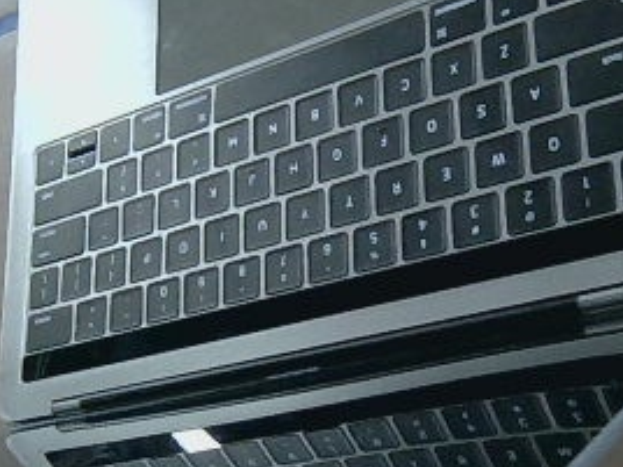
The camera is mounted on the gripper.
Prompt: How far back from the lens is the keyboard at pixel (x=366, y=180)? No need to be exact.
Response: About 15 inches.

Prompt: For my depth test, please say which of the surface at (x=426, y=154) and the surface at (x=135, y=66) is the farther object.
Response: The surface at (x=135, y=66).

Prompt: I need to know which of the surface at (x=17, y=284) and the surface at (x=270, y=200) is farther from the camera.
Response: The surface at (x=17, y=284).

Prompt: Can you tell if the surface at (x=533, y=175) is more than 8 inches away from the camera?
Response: Yep.

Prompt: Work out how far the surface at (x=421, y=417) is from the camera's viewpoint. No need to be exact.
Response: About 13 inches.

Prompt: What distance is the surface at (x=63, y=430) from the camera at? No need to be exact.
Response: About 17 inches.

